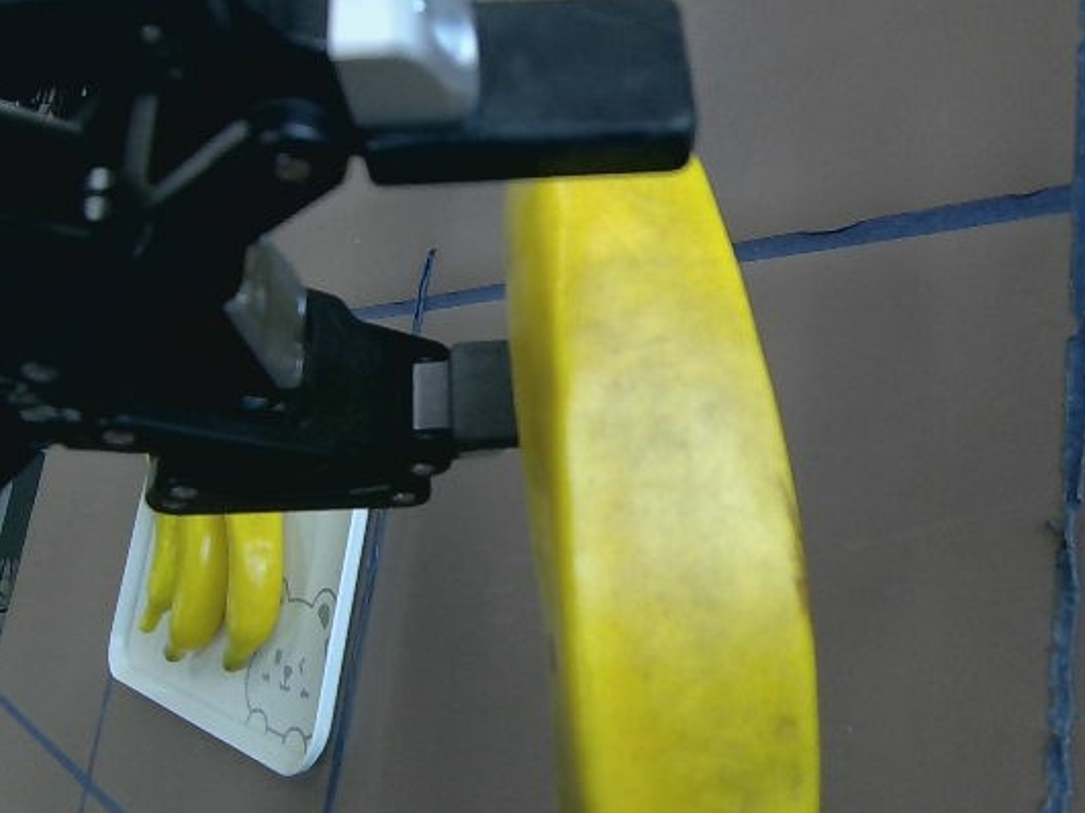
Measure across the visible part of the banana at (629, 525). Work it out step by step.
Real size: about 3.3 cm
Opposite edges: (533, 536), (795, 507)
Size in the image = sqrt((795 - 533)^2 + (536 - 507)^2) = 264 px
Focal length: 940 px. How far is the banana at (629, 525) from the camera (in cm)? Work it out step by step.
Distance = focal length * real size / size in the image = 940 * 3.3 / 264 = 11.8 cm
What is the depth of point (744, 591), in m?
0.110
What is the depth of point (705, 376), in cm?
11.8
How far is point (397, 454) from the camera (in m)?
0.214
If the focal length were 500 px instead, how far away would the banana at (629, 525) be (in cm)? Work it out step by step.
Distance = focal length * real size / size in the image = 500 * 3.3 / 264 = 6.2 cm
